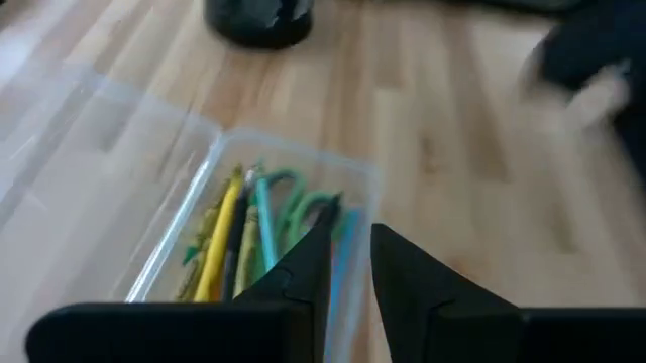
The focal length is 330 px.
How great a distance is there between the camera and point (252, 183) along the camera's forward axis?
0.862ft

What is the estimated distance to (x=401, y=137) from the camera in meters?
0.320

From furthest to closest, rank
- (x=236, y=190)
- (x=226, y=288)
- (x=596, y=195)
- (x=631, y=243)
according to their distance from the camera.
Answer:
(x=596, y=195) → (x=631, y=243) → (x=236, y=190) → (x=226, y=288)

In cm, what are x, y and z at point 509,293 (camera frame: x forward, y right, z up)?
(24.9, 14.2, -8.5)

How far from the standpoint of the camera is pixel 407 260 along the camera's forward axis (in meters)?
0.081

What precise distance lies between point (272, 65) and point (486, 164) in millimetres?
243

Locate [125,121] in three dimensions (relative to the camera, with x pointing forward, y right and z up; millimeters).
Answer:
(290, -178, 56)

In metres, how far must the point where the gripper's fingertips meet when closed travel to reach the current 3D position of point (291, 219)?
0.144

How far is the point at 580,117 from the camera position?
1.217ft

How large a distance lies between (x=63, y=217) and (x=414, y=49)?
39.2 centimetres

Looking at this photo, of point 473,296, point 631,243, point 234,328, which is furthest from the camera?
point 631,243

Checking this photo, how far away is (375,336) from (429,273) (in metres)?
0.173

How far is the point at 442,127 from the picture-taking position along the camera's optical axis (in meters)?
0.335

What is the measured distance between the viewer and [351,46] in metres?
0.386

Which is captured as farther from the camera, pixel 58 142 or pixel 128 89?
pixel 128 89

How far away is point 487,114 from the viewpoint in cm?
35.3

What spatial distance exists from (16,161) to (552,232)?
0.449 m

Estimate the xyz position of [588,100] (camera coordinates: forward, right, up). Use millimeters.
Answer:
(390, 318, 101)

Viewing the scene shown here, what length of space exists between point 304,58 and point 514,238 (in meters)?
0.277

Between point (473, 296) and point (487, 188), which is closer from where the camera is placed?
point (473, 296)

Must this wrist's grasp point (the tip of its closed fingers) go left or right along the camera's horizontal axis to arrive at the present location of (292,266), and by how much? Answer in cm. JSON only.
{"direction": "left", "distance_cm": 1.8}

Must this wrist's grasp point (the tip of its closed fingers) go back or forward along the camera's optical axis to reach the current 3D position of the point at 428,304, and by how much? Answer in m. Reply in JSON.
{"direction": "back", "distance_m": 0.041}

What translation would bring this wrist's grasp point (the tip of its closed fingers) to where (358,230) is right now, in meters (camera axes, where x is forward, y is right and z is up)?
(0.152, 0.017, -0.018)

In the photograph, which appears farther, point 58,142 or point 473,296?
point 58,142

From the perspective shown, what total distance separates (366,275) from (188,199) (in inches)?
5.95

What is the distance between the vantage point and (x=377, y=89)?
13.91 inches

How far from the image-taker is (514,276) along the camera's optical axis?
258mm
